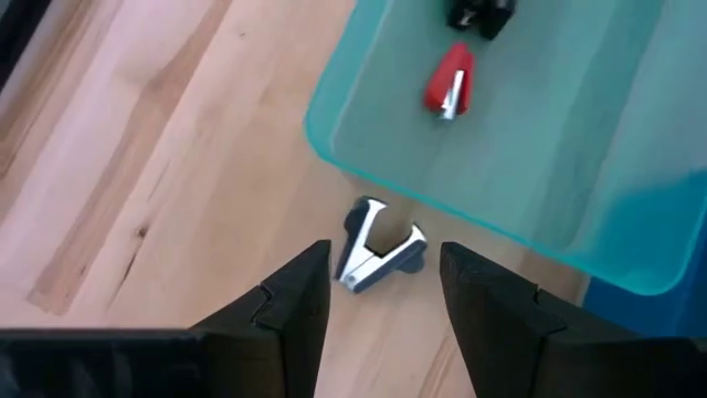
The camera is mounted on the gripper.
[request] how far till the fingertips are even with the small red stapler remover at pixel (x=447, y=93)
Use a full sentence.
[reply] The gripper's remaining advance to be level with the small red stapler remover at pixel (x=447, y=93) is 12.7cm.
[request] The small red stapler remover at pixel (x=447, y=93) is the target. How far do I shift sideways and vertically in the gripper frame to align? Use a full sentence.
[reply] In the end effector's frame, pointing the fingers straight at the small red stapler remover at pixel (x=447, y=93) calls for a shift of 4.4cm to the right and 4.4cm up.
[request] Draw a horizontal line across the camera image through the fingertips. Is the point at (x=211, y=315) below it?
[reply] Yes.
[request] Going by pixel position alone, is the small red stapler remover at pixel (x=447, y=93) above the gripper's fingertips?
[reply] Yes.
